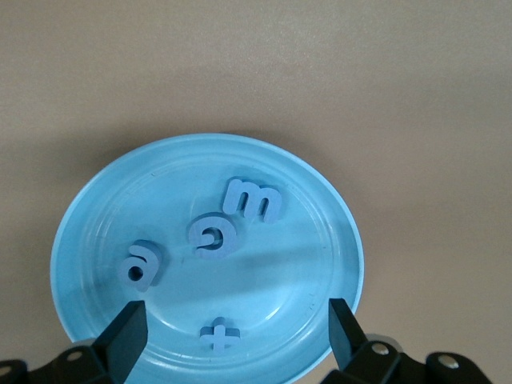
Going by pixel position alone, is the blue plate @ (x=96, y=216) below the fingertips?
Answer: No
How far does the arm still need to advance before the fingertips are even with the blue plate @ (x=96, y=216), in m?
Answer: Approx. 0.031 meters
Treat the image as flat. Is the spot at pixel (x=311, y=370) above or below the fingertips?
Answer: Below
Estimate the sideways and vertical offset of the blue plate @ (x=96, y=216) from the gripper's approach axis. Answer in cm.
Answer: Left by 8.8 centimeters / up by 4.2 centimeters
